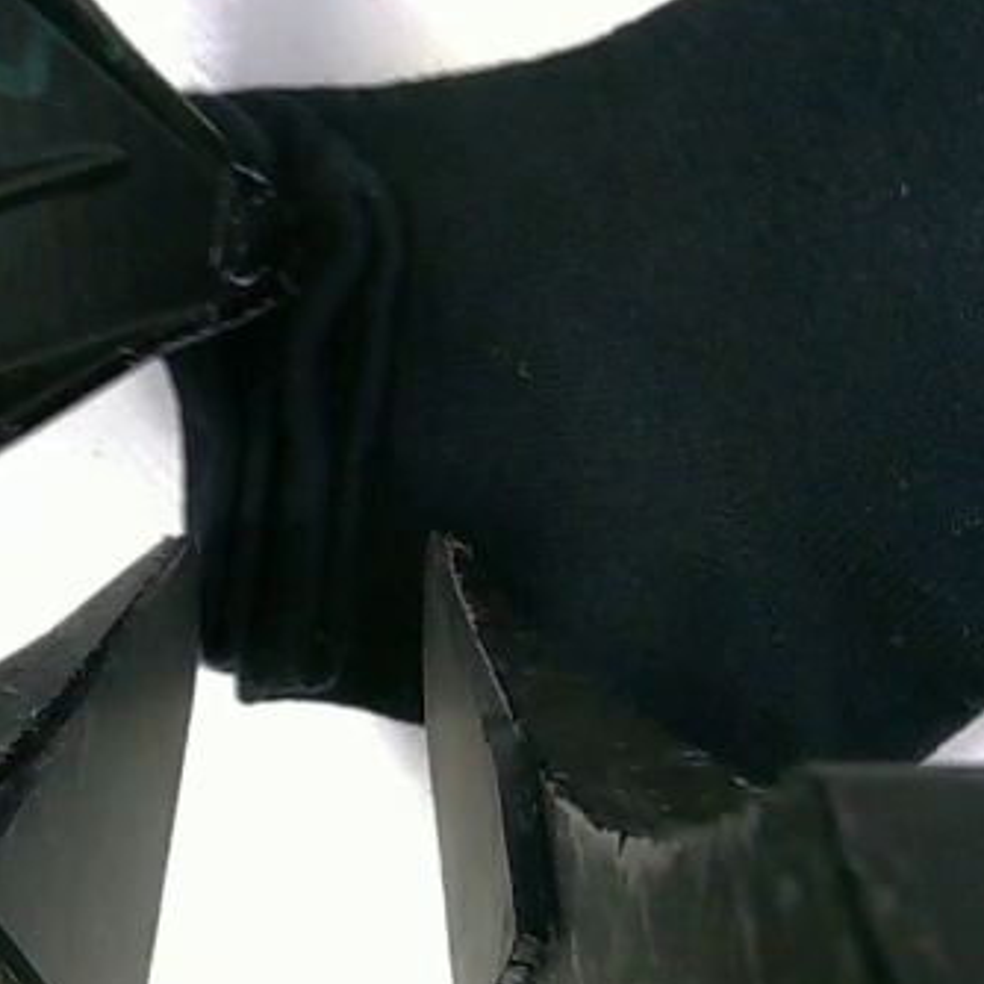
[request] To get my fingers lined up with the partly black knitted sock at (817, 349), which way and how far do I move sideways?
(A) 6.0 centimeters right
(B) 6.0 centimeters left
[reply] A
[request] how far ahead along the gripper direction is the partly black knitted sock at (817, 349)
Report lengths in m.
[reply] 0.013 meters.
